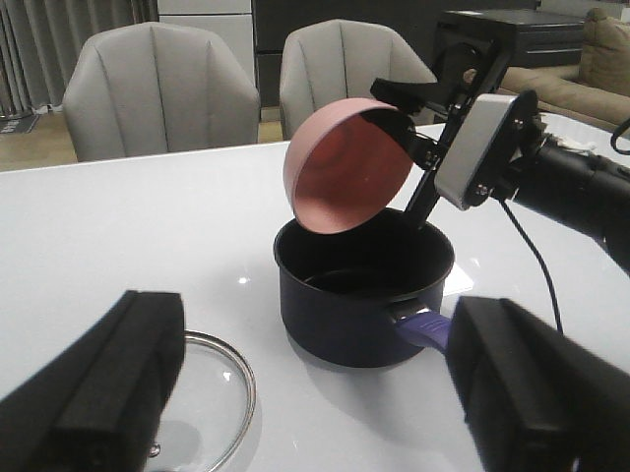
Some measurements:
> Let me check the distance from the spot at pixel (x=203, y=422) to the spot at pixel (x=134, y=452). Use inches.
~13.4 in
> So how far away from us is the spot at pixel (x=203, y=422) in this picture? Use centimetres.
~39.0 cm
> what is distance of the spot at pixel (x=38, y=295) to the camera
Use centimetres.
~53.4 cm
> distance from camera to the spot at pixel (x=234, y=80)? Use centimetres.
~127.9 cm
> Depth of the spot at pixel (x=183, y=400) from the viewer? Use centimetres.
~40.9 cm
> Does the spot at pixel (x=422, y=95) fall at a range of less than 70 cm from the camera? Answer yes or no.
yes
